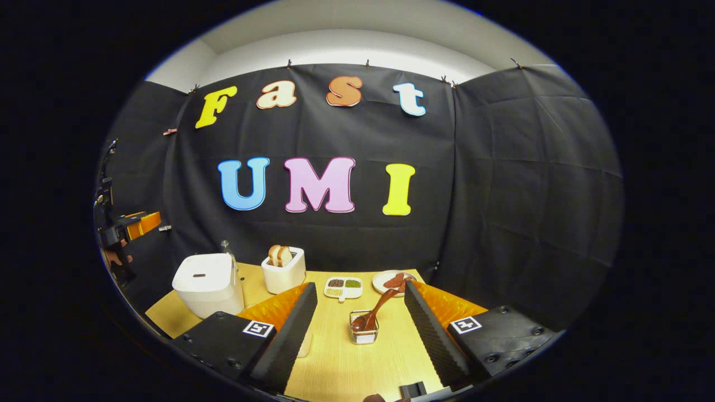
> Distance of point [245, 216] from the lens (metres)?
about 0.855 m
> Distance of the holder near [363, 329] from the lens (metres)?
about 0.379 m
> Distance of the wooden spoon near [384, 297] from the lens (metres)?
about 0.433 m
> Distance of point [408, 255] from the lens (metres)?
about 0.998 m
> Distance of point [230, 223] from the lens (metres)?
about 0.827 m
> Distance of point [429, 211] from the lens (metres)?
about 0.974 m
